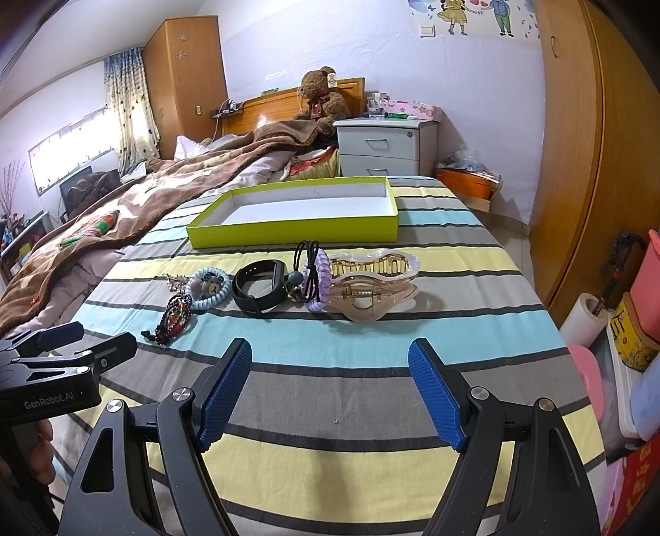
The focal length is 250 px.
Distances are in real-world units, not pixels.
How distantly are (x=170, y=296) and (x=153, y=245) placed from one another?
7.12 inches

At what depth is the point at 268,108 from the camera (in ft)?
5.306

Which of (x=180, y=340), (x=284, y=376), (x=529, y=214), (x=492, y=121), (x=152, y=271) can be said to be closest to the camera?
(x=284, y=376)

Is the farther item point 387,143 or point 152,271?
point 387,143

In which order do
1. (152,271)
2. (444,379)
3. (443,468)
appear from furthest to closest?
(152,271) > (443,468) > (444,379)

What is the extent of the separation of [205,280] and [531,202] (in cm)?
157.2

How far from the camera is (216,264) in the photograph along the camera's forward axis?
28.4cm

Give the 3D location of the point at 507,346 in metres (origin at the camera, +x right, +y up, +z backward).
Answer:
(0.137, -0.053, -0.154)

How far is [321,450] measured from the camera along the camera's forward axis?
0.393 feet

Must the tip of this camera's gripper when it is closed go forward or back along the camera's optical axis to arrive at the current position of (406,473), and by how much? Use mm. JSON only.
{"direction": "back", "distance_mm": 27}

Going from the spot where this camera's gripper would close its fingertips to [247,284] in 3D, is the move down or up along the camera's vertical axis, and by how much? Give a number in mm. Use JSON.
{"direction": "up", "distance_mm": 29}

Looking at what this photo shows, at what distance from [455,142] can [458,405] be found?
4.886ft

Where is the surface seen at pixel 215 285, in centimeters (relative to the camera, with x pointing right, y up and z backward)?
(-10.8, -0.8, -22.9)

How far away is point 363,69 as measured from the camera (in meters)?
1.164

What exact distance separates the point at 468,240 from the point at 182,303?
0.320 meters

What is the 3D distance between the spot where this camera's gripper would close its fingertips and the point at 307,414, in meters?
0.051

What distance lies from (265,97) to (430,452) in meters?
2.156

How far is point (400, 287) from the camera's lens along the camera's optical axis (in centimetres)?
18.9

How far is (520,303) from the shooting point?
18.3 cm

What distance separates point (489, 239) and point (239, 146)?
4.703 feet

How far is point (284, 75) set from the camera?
1.461m

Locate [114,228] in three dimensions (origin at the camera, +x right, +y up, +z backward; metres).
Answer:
(-0.753, 0.172, -0.644)

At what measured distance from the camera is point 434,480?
0.095 meters

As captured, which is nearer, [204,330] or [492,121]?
[204,330]

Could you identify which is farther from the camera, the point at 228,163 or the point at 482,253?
the point at 228,163

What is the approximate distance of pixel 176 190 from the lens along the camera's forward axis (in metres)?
0.763

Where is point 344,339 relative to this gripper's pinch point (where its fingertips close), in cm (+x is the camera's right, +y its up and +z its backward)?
(1.1, -1.0, -5.5)
